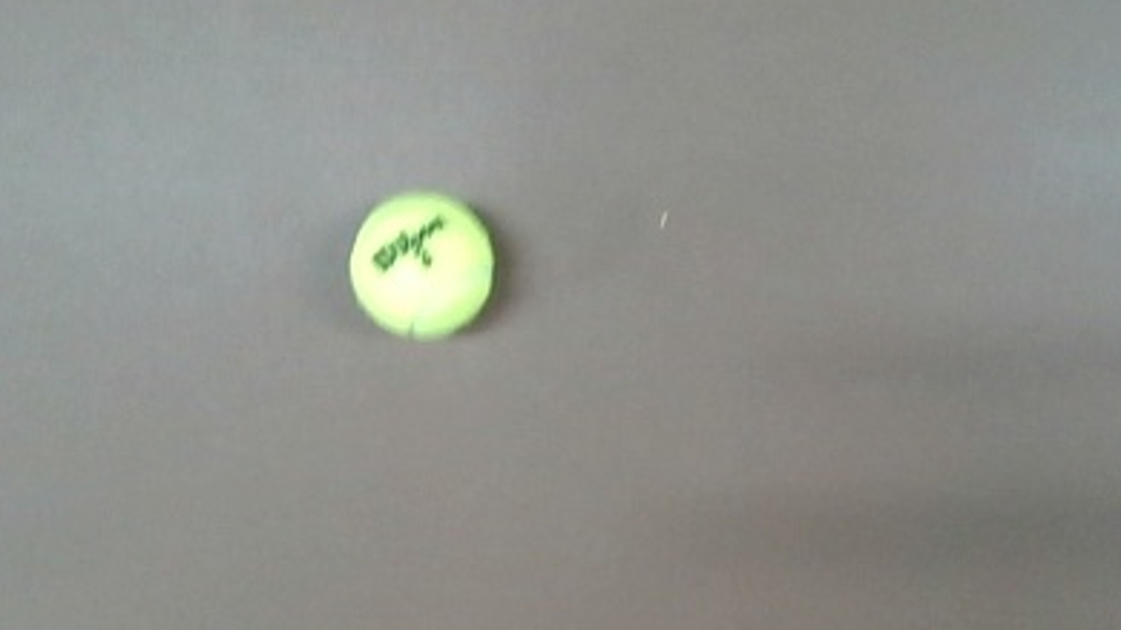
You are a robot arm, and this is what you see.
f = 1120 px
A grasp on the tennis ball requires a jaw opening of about 7 centimeters.
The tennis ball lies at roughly 52 centimeters from the camera.
